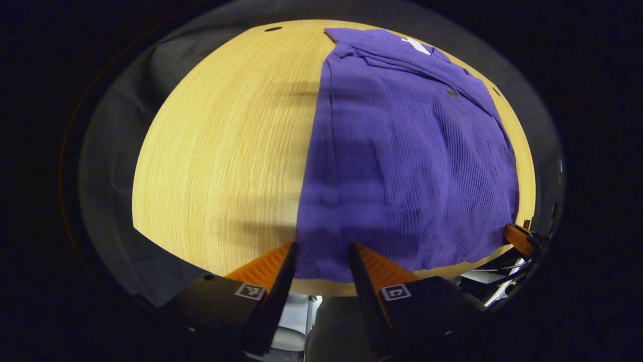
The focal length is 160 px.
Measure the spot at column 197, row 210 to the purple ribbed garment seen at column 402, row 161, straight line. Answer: 22.5 cm
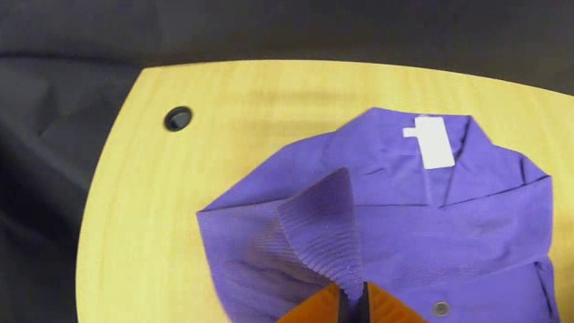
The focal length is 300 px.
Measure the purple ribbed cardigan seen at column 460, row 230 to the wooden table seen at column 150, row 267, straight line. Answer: 45.8 cm
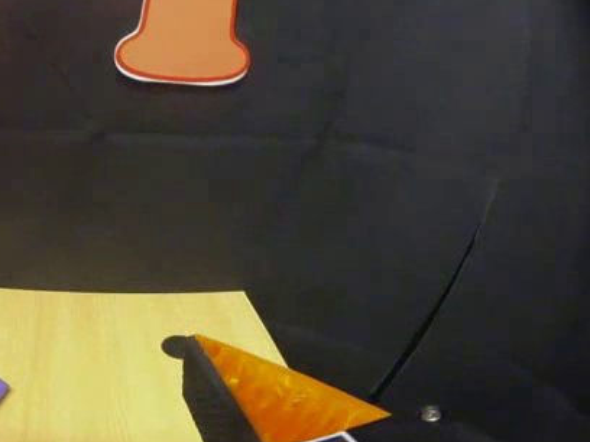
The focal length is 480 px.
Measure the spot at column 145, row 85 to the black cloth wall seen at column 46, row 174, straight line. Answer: 18.0 cm
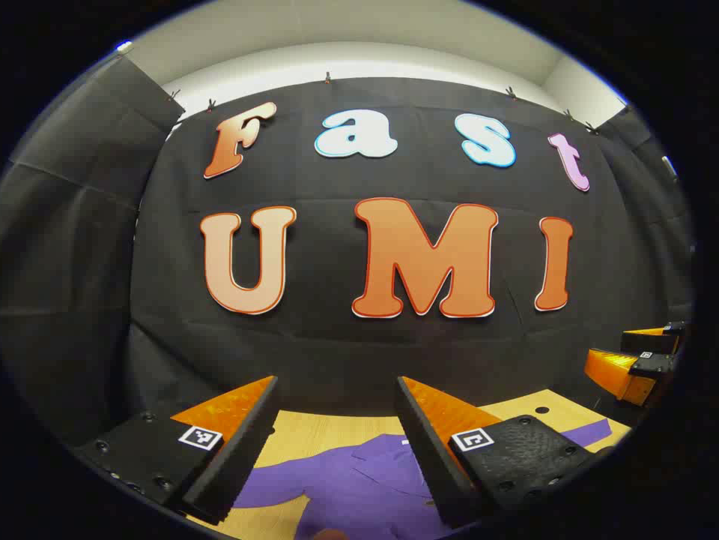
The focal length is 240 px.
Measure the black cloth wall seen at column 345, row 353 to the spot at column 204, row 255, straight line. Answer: 54.0 cm
